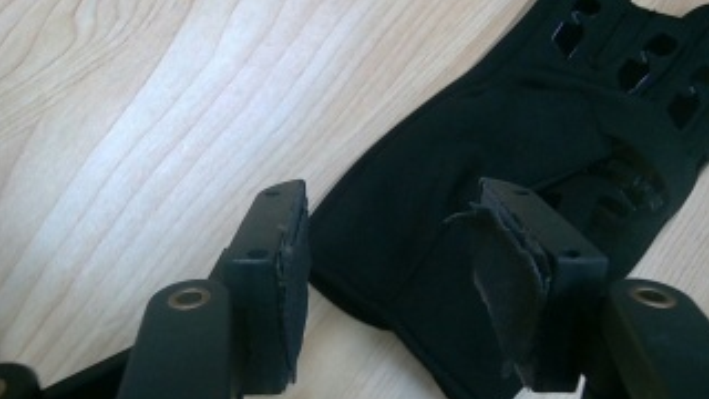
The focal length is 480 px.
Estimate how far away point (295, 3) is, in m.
0.200
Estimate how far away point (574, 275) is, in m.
0.077
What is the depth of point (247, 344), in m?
0.081
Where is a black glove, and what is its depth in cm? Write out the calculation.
Location: (592, 111)
Edges: (455, 84), (642, 251)
Size in the image = sqrt((642 - 455)^2 + (251 - 84)^2) = 251 px
Real size ≈ 9.4 cm
Depth = focal length * real size / size in the image = 480 * 9.4 / 251 = 18.0 cm
